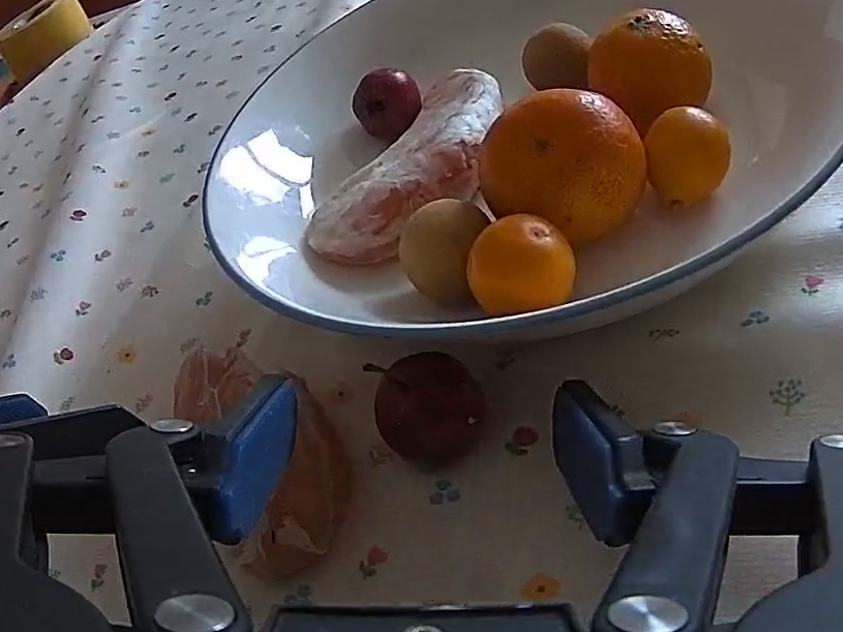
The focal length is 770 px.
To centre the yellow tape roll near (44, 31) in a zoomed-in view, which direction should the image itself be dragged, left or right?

right

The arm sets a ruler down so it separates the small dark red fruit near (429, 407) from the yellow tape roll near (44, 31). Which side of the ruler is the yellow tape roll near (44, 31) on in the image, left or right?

left

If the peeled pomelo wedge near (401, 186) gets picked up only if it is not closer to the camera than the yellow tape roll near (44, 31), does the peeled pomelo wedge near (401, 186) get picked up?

no

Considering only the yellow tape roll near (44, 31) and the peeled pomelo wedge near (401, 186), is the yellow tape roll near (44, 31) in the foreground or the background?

the background

